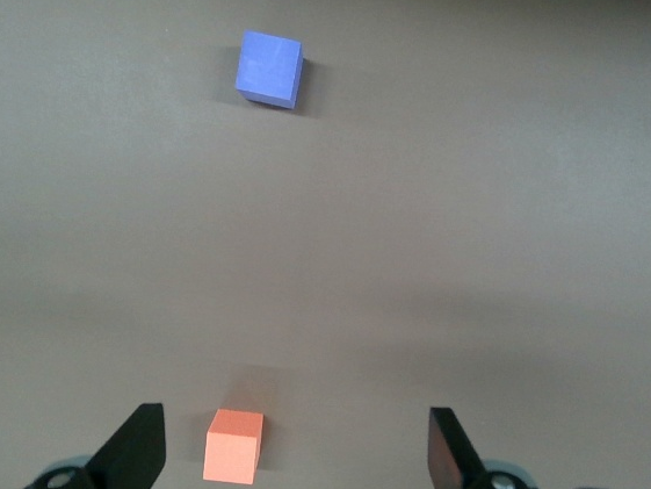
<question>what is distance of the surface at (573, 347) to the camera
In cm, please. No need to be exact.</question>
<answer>Close to 58 cm.</answer>
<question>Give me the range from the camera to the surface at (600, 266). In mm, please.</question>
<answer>561 mm or so.</answer>
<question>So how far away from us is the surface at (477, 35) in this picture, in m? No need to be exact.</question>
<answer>That's 0.52 m.</answer>
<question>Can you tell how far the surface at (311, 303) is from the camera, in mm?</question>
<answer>Approximately 565 mm.</answer>
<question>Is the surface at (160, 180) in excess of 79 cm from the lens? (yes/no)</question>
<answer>no</answer>
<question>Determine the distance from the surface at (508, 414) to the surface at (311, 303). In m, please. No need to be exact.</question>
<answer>I get 0.30 m.</answer>
